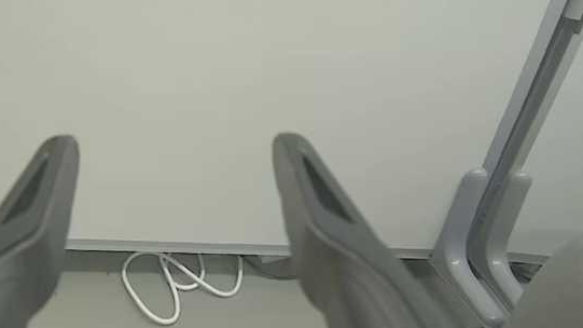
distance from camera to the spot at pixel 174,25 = 0.643 m
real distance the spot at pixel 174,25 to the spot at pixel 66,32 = 0.135 m
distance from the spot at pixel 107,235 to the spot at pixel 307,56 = 0.397 m
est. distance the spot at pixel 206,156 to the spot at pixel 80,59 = 0.226 m
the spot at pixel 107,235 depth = 0.781 m
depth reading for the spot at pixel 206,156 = 0.755 m
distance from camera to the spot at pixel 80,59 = 0.631 m
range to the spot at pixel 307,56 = 0.717 m
